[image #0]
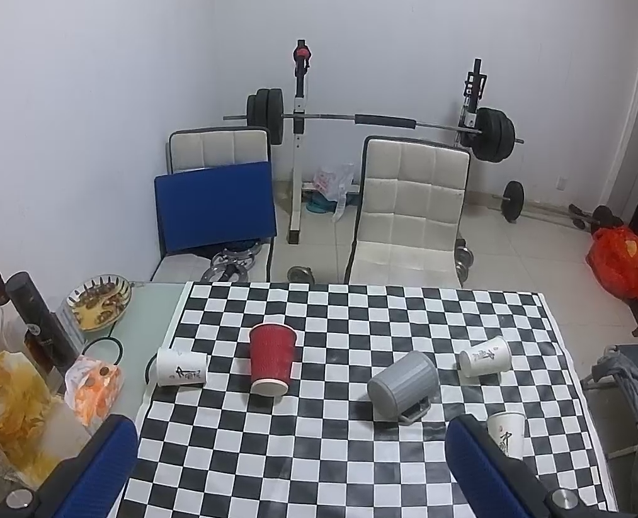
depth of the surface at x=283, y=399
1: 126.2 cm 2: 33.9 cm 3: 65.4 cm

3

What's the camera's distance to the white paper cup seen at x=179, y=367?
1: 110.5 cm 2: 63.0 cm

2

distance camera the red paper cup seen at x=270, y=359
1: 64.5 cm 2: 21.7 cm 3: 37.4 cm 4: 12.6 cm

1

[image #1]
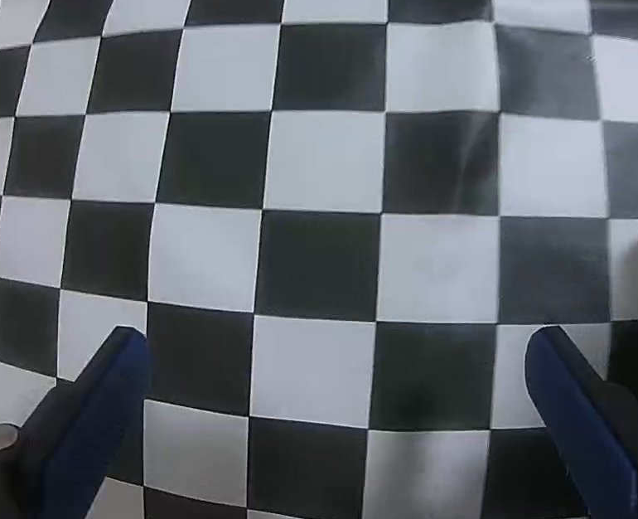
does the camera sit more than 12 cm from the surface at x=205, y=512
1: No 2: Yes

2

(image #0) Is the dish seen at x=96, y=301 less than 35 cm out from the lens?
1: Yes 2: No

2

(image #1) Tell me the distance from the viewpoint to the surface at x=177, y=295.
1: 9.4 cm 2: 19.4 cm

2

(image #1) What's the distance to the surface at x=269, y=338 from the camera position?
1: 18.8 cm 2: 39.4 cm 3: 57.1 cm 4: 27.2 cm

1

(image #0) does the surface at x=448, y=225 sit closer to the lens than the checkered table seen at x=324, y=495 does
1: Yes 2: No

2

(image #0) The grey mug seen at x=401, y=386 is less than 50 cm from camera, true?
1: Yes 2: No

2

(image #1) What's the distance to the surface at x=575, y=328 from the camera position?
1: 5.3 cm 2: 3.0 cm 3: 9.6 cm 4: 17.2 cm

4

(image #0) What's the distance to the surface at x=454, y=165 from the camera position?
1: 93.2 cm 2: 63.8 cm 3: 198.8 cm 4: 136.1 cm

4

